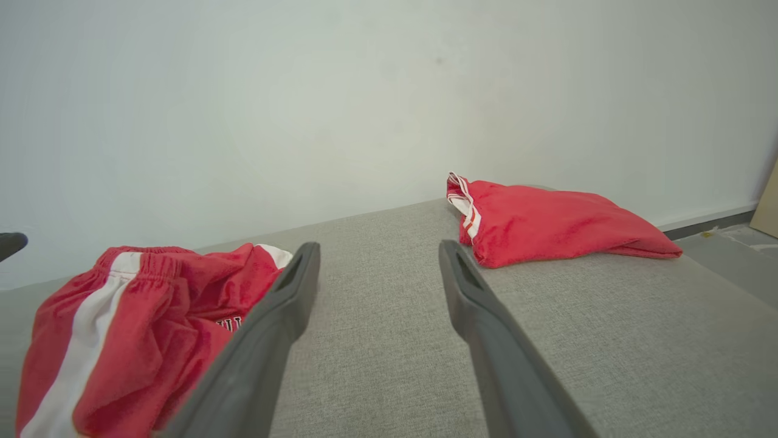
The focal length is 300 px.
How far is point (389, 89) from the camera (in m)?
0.55
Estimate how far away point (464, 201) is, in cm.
39.2
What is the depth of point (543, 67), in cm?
56.7
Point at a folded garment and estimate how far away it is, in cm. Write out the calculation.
Location: (546, 222)
Opposite edges: (461, 218), (682, 252)
Apparent size = sqrt((682 - 461)**2 + (252 - 218)**2) = 224 px
Physical size ~ 21.4 cm
Depth = focal length * physical size / apparent size = 300 * 21.4 / 224 = 28.7 cm
